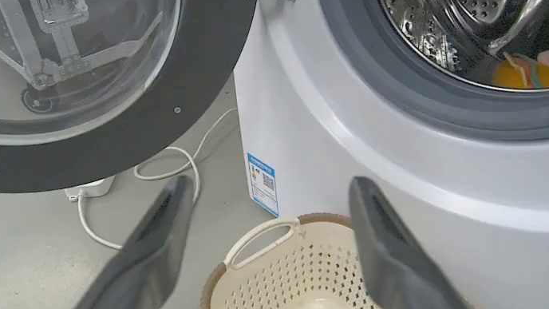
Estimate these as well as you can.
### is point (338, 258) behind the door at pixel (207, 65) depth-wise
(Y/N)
Y

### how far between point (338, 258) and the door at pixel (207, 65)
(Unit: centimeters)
31.4 cm

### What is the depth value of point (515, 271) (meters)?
0.376 m

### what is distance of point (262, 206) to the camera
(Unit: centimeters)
71.3 cm

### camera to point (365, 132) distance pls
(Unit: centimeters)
46.9 cm

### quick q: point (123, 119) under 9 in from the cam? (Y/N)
N

